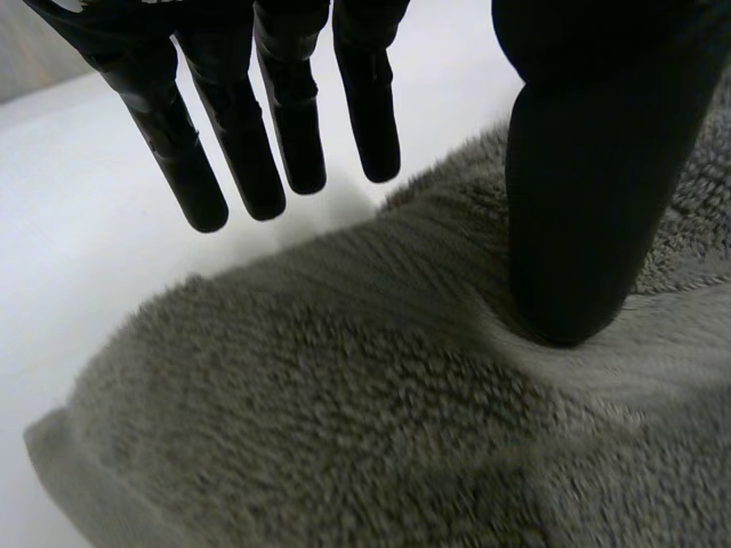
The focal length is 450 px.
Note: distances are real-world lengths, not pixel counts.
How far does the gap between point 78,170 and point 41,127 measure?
12.8 cm

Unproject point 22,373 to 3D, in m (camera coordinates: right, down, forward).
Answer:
(-0.161, 0.045, 0.208)

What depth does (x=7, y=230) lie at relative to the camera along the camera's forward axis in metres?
0.301

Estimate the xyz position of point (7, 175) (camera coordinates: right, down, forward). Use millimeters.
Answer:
(-292, -84, 362)

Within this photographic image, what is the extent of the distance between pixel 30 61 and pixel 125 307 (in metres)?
0.516

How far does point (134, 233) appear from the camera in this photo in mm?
270

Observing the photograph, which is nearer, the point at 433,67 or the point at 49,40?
the point at 433,67

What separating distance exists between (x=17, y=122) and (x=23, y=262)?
31.1 centimetres

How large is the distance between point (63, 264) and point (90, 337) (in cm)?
7.2

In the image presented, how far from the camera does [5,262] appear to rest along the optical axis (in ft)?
0.898

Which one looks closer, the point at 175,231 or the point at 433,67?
the point at 175,231

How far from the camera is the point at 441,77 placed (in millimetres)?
348

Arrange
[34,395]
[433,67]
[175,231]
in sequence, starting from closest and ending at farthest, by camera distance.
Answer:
[34,395], [175,231], [433,67]

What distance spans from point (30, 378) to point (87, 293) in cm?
5.0

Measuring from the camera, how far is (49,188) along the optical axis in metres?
0.334

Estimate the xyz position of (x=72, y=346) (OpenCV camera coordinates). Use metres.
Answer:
(-0.142, 0.033, 0.215)

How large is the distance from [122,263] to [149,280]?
0.027 meters

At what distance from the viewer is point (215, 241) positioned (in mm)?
253

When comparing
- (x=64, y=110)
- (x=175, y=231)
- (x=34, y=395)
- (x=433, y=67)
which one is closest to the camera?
(x=34, y=395)

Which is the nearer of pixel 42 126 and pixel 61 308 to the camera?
pixel 61 308

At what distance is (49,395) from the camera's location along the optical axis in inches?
7.76

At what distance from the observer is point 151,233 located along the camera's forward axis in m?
0.267

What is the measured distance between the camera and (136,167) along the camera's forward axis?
33.2 cm
